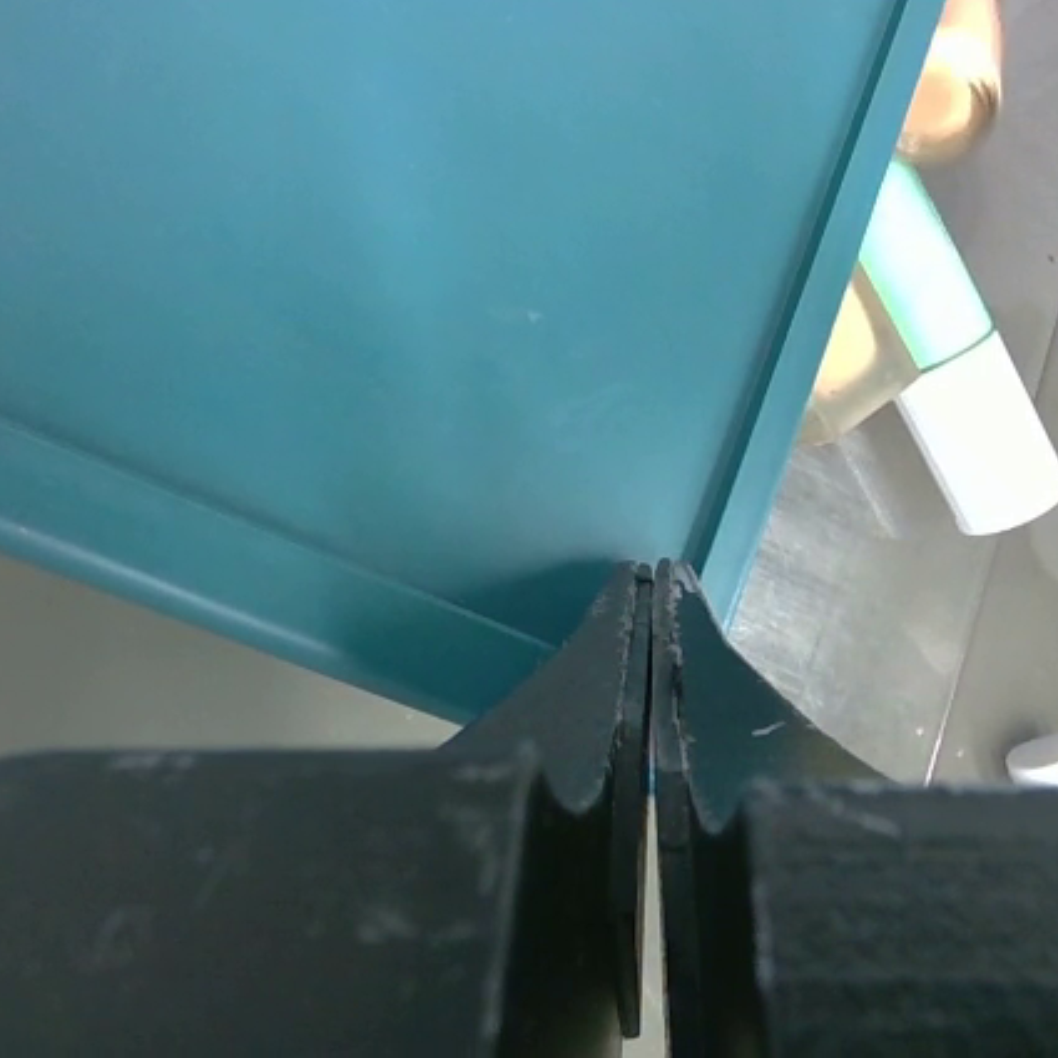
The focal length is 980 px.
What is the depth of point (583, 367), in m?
0.156
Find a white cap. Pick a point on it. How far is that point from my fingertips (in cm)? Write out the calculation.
Where the fingertips would meet: at (651, 587), depth ~ 14.9 cm
White cap: at (982, 431), depth ~ 24.4 cm
Forward = object depth - fingertip depth = 24.4 - 14.9 = 9.5 cm
Right of the fingertips ~ 8.4 cm
Down from the fingertips ~ -2.7 cm
Straight-line distance = sqrt(forward**2 + right**2 + down**2) = sqrt(9.5**2 + 8.4**2 + (-2.7)**2) = 13.0 cm
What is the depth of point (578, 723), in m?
0.088
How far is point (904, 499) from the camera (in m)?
0.364
